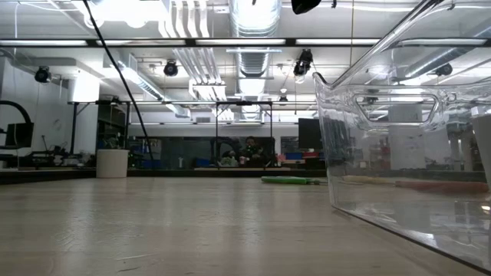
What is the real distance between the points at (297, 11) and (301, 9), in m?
0.009
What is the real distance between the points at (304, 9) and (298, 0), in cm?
2.1
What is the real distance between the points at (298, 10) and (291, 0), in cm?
2.3
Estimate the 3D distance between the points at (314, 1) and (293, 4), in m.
0.037
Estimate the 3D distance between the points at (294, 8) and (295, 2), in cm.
1.2
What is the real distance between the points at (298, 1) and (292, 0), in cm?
0.8
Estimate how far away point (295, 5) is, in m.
0.350
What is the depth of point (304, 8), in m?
0.334
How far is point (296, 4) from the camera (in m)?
0.350
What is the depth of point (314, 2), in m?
0.322
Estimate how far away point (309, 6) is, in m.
0.330
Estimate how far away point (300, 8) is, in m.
0.332
